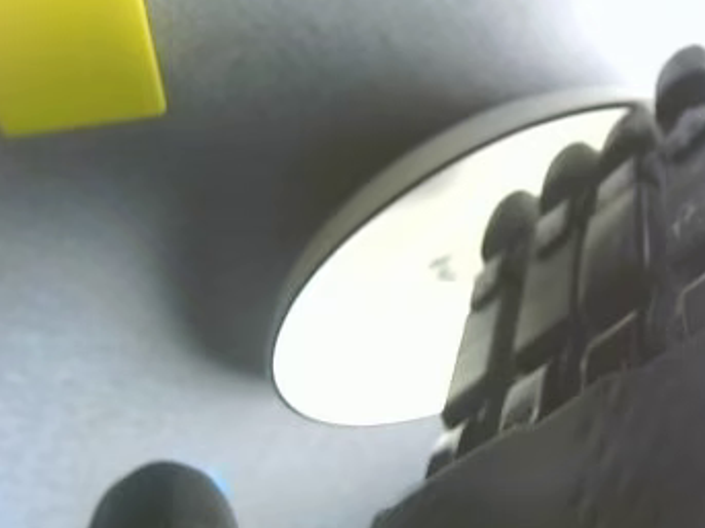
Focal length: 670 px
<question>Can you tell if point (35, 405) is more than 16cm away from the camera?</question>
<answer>yes</answer>
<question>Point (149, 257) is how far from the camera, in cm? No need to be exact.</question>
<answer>21cm</answer>
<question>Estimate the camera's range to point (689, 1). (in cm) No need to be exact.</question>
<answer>20cm</answer>
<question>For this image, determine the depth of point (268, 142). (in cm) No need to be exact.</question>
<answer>19cm</answer>
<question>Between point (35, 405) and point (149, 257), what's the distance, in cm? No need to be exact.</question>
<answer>8cm</answer>
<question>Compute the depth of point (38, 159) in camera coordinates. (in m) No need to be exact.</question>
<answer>0.17m</answer>
